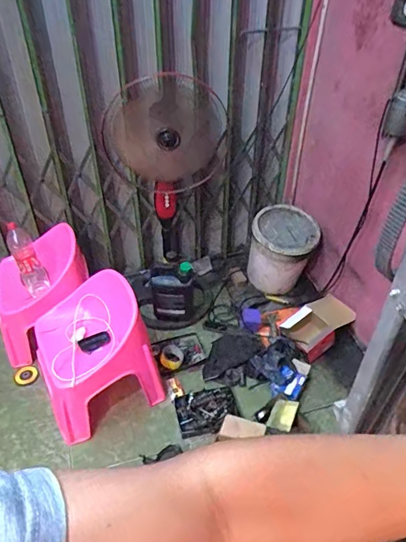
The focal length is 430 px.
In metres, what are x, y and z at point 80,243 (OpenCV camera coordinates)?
(-0.532, -0.121, 1.858)

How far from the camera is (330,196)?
1.818m

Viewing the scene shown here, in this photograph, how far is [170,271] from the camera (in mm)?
1714

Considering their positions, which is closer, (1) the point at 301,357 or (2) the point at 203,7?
(2) the point at 203,7

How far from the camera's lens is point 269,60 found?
1.640 meters

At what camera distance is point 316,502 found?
11.16 inches

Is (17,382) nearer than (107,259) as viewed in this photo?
Yes

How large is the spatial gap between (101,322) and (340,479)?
1342 millimetres

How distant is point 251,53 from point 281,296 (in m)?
1.001

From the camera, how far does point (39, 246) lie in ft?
5.484

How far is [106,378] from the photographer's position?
140.5 cm

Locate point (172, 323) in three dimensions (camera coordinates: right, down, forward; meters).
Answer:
(-0.131, 0.226, 1.840)

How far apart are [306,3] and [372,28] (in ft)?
0.813

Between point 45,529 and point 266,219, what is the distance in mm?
1710

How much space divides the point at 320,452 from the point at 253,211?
184.3 centimetres

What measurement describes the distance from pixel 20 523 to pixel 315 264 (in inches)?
71.77

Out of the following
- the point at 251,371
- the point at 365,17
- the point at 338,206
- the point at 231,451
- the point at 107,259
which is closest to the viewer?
the point at 231,451

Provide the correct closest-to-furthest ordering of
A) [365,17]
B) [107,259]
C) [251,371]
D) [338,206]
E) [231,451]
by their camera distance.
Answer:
[231,451] < [365,17] < [251,371] < [338,206] < [107,259]

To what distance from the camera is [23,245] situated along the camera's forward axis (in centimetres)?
165.9

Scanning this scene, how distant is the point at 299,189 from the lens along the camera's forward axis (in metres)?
1.910

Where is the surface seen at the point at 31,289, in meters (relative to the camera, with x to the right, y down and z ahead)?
(-0.664, 0.072, 1.661)

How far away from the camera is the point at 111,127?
1.414 meters
